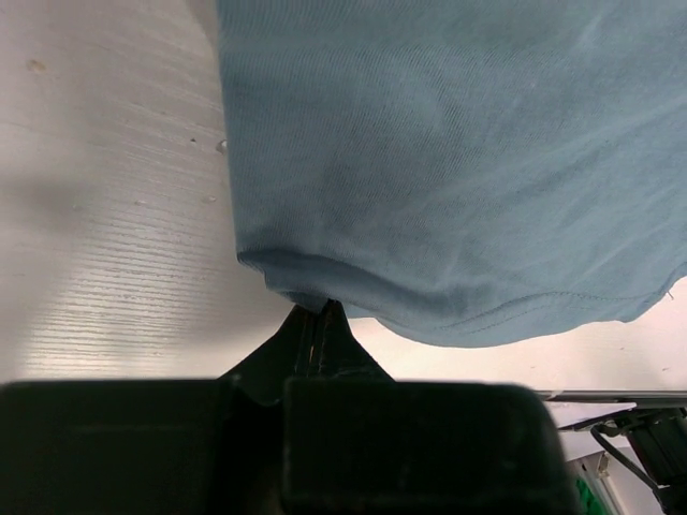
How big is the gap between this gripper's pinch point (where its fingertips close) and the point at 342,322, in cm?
3.3

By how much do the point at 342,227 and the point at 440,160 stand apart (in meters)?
0.032

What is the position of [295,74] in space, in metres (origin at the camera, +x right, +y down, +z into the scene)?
(-0.008, -0.036, 0.081)

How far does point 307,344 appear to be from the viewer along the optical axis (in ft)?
0.327

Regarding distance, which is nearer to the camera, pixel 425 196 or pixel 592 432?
pixel 425 196

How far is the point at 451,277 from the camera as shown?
150 millimetres

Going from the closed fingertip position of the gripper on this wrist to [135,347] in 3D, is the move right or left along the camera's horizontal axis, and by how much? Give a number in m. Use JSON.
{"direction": "left", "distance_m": 0.066}

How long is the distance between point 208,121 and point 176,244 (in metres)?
0.039

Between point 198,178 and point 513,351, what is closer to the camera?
point 198,178

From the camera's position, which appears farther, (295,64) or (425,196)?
(425,196)

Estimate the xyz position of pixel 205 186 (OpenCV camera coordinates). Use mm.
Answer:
(-30, -17, 97)

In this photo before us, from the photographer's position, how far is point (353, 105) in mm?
88

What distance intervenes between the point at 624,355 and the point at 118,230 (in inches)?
12.13

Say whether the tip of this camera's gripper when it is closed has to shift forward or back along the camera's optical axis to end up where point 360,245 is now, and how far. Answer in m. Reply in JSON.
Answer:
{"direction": "back", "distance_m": 0.023}

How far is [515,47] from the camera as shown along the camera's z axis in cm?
8.5

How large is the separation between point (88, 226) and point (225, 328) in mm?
63

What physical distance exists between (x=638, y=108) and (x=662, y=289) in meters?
0.122

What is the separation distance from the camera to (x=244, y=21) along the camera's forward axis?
0.070 metres

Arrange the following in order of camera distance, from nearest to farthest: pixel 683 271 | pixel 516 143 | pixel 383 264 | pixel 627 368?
pixel 516 143 → pixel 383 264 → pixel 683 271 → pixel 627 368

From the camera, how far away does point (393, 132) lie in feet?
0.313

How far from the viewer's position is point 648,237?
15.4 cm

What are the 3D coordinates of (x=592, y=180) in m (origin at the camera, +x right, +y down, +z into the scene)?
(0.076, -0.024, 0.124)

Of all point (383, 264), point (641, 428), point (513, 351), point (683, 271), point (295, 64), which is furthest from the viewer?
point (641, 428)

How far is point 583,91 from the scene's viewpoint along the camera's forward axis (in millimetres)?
97

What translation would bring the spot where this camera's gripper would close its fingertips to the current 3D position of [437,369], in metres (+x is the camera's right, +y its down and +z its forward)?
(0.060, 0.041, 0.076)

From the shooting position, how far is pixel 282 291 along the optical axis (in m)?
0.132

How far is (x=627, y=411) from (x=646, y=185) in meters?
0.405
